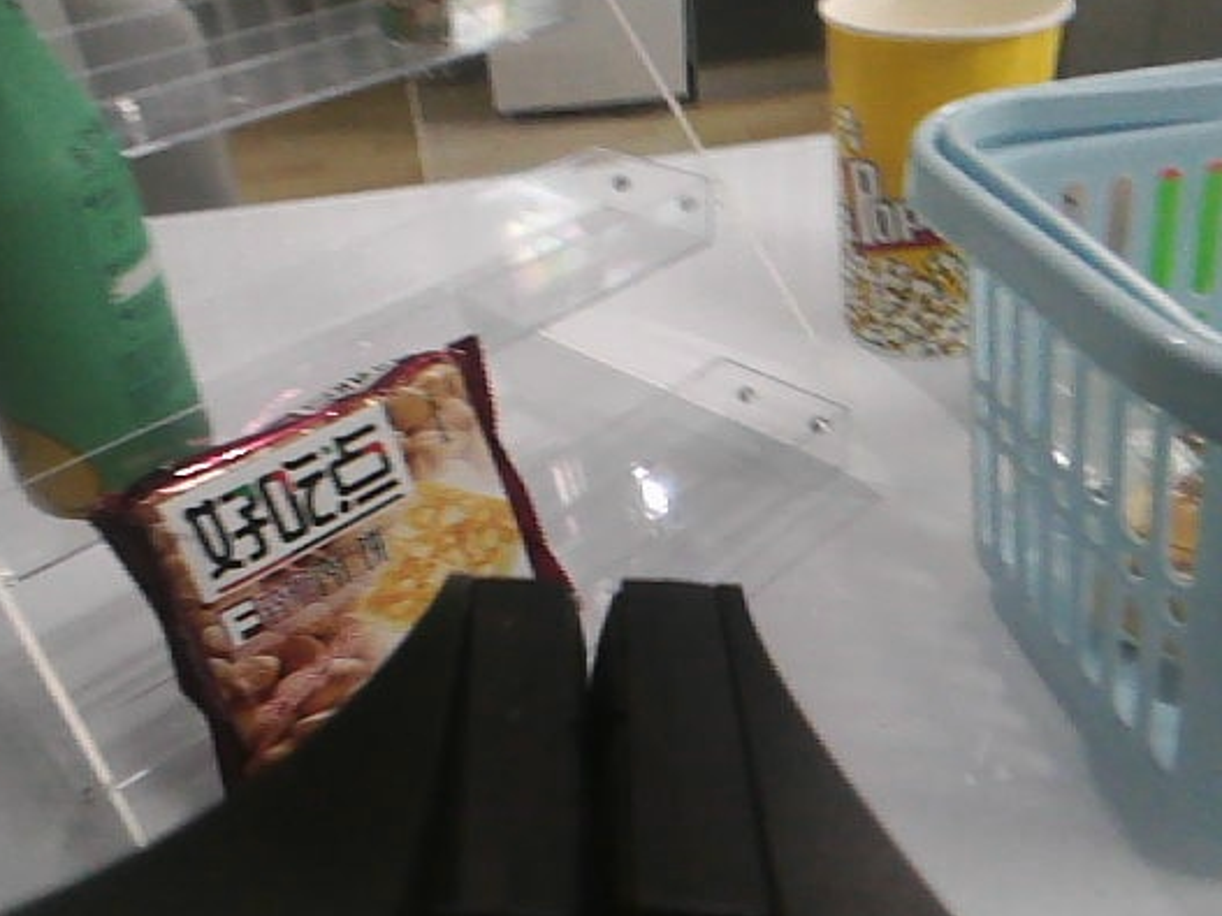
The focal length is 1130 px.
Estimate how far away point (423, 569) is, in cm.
39.8
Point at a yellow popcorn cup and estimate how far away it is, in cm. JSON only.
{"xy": [914, 38], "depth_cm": 53.0}
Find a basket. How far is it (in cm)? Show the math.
Pixel: (1142, 216)
Endpoints: (1122, 75), (1122, 819)
Size in pixels = 819 - 75 = 744 px
True size ≈ 26.0 cm
Depth = focal length * true size / size in pixels = 1130 * 26.0 / 744 = 39.5 cm
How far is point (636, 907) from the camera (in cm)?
7.1
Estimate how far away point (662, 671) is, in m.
0.10
